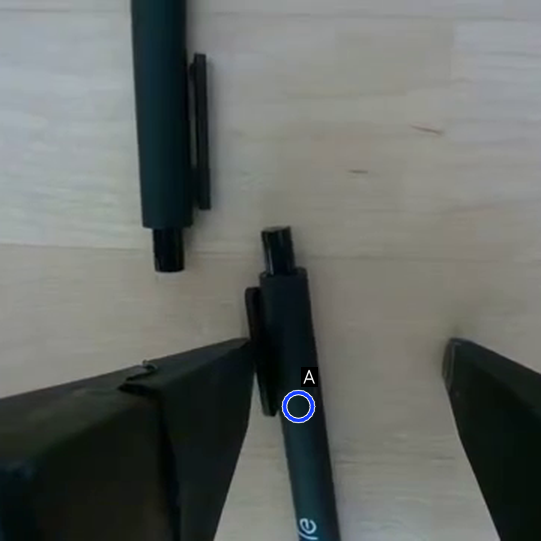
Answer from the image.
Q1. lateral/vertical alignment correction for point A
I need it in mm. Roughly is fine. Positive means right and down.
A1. -9, 9

